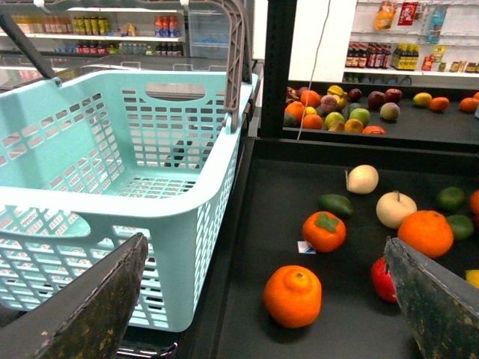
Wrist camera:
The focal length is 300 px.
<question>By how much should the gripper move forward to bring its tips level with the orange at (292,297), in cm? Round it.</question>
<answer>22 centimetres</answer>
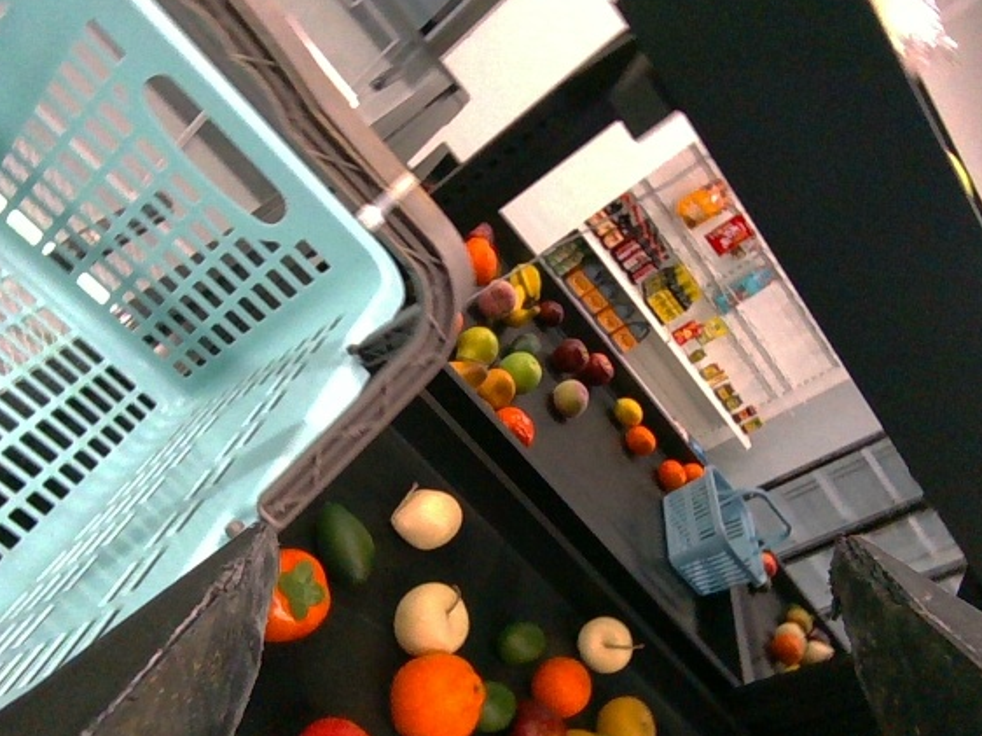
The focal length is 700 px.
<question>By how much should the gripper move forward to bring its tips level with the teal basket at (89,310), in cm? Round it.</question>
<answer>34 centimetres</answer>
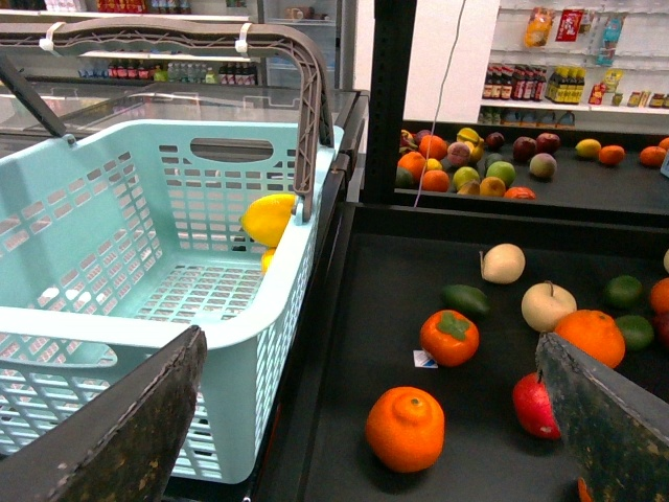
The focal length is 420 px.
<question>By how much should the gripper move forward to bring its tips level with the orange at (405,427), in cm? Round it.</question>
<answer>22 centimetres</answer>
